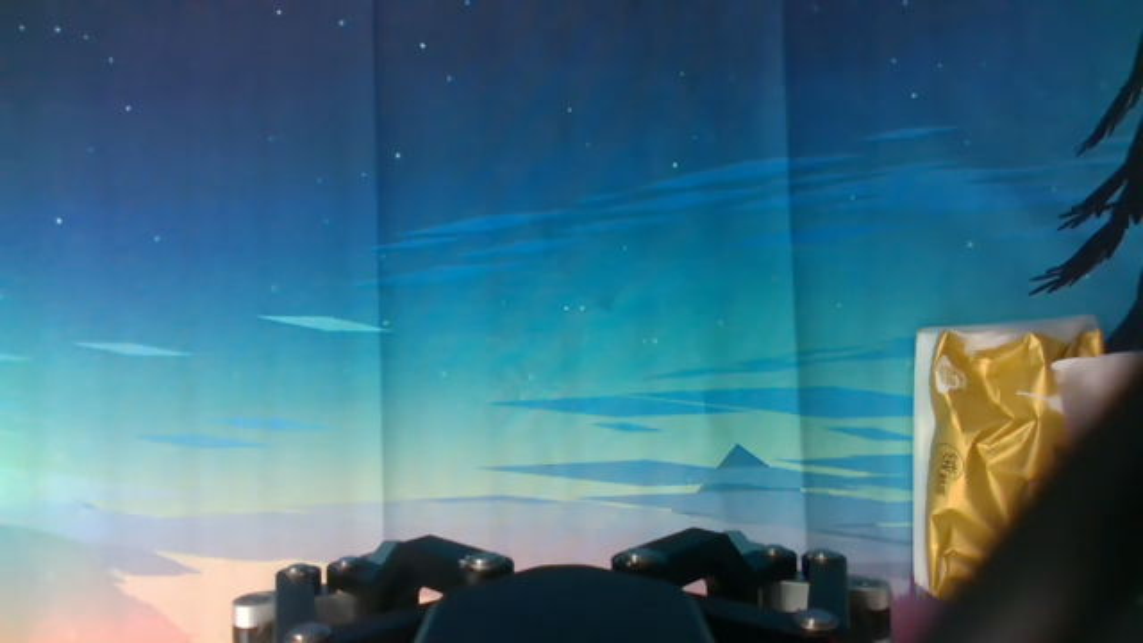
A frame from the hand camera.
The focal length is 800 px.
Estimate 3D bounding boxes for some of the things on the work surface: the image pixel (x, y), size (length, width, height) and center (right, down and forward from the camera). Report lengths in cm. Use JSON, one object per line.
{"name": "gold foil packet", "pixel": [999, 420], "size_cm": [14.7, 6.7, 6.2], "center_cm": [19.4, 5.4, 39.8]}

